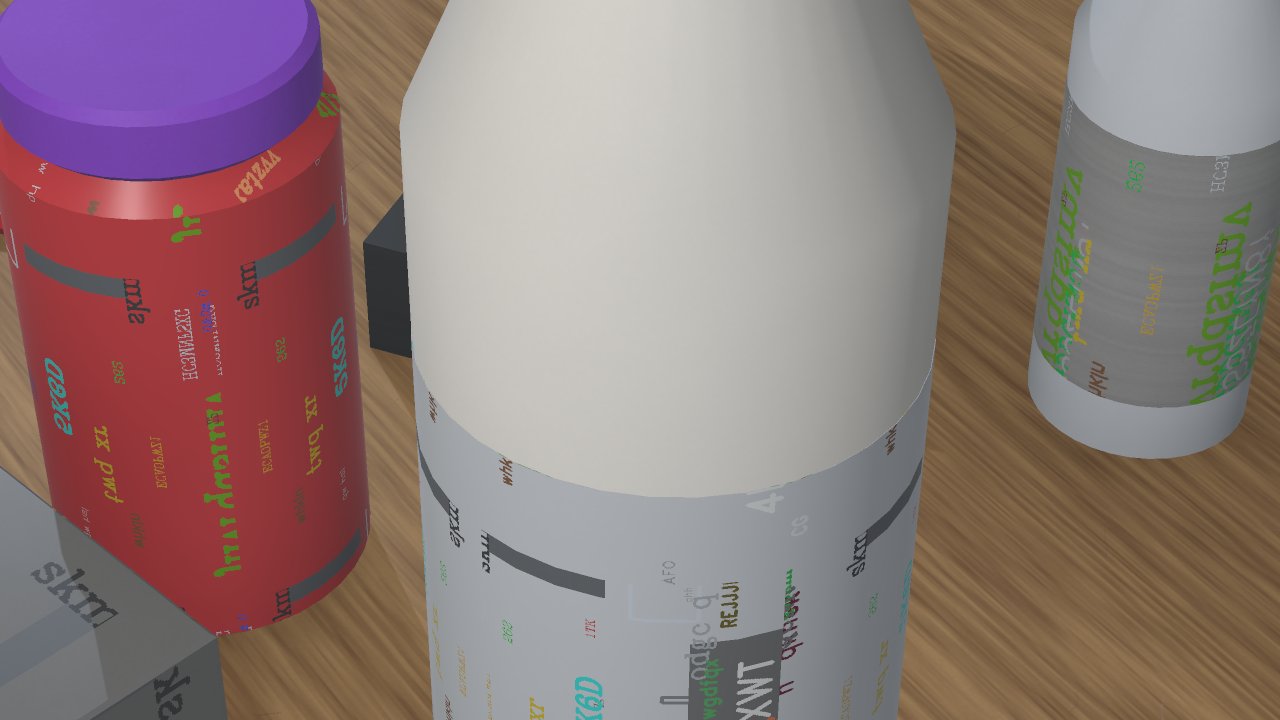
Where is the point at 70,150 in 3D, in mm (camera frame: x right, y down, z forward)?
(-100, -37, 467)

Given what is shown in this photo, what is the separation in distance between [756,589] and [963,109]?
350 millimetres

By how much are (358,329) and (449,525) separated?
245mm

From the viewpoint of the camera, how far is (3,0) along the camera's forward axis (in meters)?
0.735

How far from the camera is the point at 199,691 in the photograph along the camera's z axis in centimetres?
45.0

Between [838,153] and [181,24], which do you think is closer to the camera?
[838,153]

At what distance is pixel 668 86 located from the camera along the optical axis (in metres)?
0.326

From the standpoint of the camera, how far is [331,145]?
1.609ft

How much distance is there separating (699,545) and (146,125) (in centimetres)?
15.2

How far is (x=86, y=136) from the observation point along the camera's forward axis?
463 mm

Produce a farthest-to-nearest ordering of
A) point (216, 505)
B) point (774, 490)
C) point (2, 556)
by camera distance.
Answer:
1. point (216, 505)
2. point (2, 556)
3. point (774, 490)

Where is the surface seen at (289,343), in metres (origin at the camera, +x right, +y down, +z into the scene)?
(-0.066, -0.003, 0.500)

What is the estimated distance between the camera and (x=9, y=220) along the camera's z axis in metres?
0.489

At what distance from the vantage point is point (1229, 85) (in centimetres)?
52.9

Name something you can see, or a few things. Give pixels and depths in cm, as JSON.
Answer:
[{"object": "jar", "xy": [188, 293], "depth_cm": 48.2}]

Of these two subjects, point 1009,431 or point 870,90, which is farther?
point 1009,431

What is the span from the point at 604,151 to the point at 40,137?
173 mm

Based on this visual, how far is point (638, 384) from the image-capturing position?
344mm
